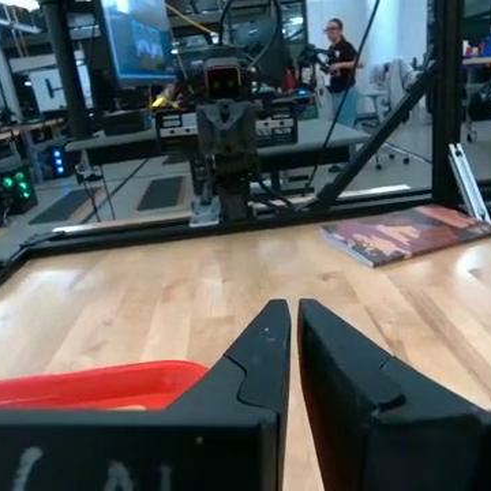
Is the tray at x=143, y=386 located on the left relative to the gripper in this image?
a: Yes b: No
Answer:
a
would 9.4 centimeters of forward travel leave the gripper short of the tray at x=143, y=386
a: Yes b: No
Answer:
a
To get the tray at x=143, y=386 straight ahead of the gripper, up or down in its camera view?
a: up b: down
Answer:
b
